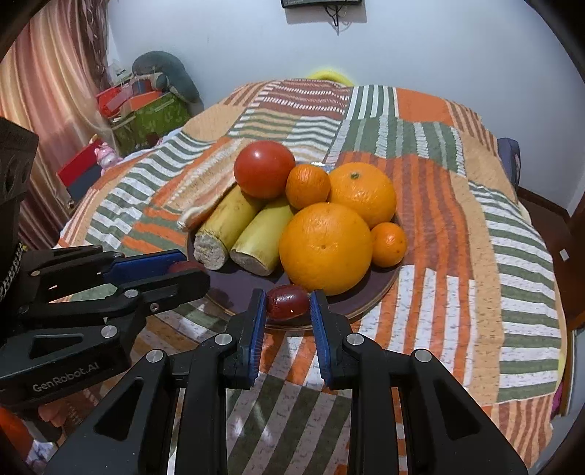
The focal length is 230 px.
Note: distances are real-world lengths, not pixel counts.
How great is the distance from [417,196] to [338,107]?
280mm

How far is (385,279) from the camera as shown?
15.5 centimetres

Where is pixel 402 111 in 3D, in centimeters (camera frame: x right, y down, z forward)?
(21.5, -24.1, 32.7)

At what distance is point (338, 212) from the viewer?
0.468 ft

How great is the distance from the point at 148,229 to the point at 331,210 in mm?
208

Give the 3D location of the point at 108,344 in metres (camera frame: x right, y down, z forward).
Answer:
(-0.060, 0.034, 0.052)

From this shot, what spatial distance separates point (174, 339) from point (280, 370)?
8.8 cm

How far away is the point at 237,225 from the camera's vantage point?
0.171m

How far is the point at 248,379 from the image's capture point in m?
0.066

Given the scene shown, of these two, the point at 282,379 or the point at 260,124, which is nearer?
the point at 282,379

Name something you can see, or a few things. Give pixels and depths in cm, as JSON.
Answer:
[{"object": "big orange", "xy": [325, 246], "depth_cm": 13.5}, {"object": "round wooden plate", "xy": [380, 289], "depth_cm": 14.9}]

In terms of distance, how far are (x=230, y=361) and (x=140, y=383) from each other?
34 millimetres

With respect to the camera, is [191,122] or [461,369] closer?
[461,369]

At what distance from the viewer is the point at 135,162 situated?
329mm

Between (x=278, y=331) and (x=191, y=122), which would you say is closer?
(x=278, y=331)

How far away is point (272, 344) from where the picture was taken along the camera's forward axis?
14.4 cm

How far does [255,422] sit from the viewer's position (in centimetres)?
10.9

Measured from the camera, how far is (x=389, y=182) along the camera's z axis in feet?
0.558
